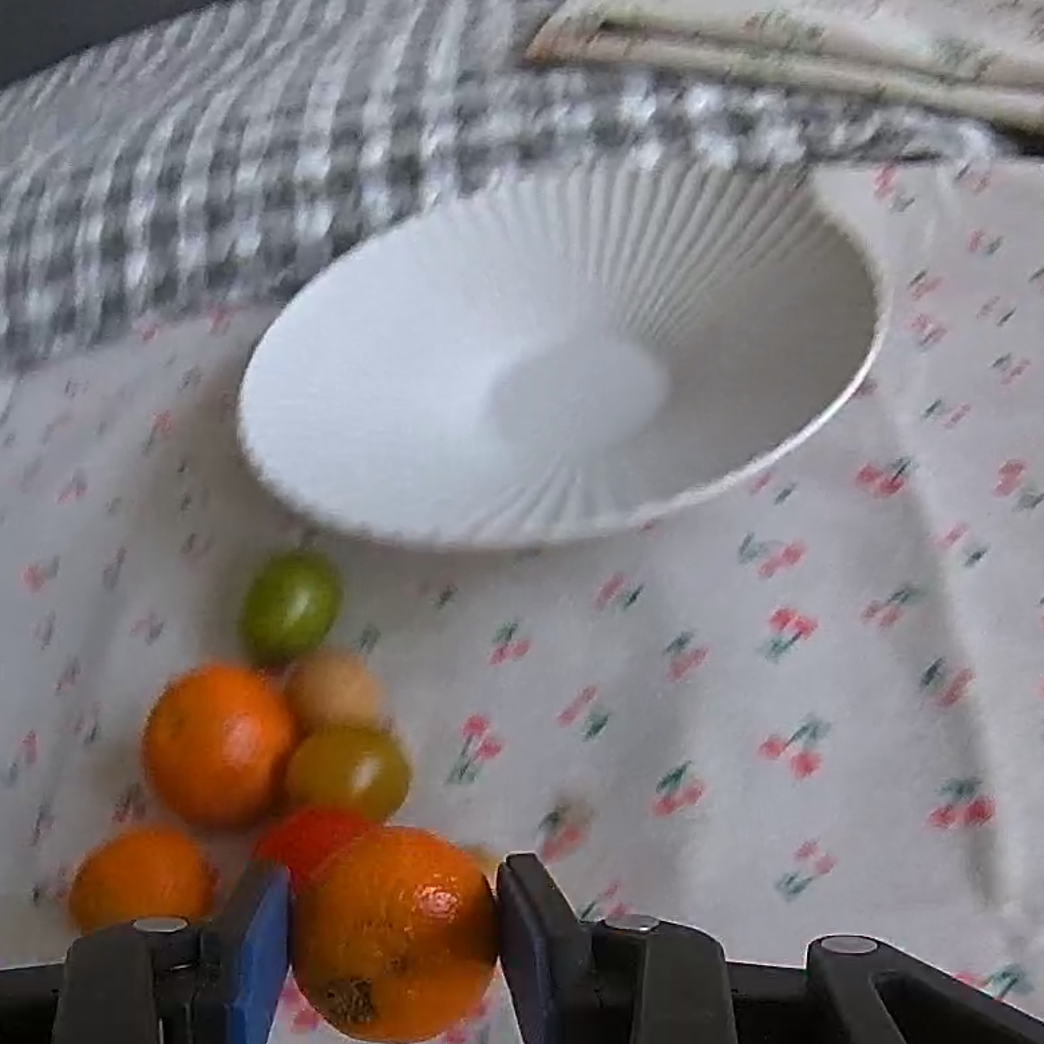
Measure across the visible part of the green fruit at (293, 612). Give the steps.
Physical size ≈ 2.7 cm
Edge pixels: (249, 587), (328, 632)
Size in pixels = √((328 - 249)² + (632 - 587)²) = 91 px
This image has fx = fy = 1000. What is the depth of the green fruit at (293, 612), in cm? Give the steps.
Distance from the camera = focal length × physical size / size in pixels = 1000 × 2.7 / 91 = 29.7 cm
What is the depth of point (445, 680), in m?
0.277
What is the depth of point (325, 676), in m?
0.266
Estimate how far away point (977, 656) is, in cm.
22.4
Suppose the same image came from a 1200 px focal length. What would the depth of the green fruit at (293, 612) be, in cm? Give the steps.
Distance from the camera = focal length × physical size / size in pixels = 1200 × 2.7 / 91 = 35.6 cm
